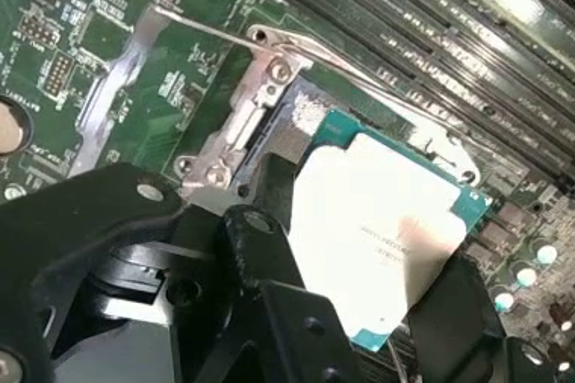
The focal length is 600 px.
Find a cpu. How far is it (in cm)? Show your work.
Position in the image: (371, 244)
Edges: (294, 183), (433, 280)
Apparent size = √((433 - 294)² + (280 - 183)²) = 169 px
Real size ≈ 4.3 cm
Distance from the camera = focal length × real size / apparent size = 600 × 4.3 / 169 = 15.3 cm
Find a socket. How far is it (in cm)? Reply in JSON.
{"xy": [282, 130], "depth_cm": 22.3}
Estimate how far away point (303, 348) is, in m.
0.081
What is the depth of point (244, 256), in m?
0.100
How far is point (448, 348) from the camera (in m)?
0.136
